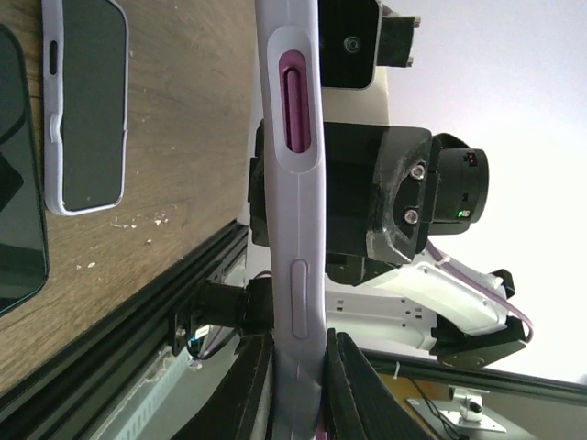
1. Lateral offset direction of the phone located at column 23, row 231 relative to the TCP: left or right?
Left.
2. how far do I still have to push forward to be even with the phone located at column 23, row 231
About 4.4 in.
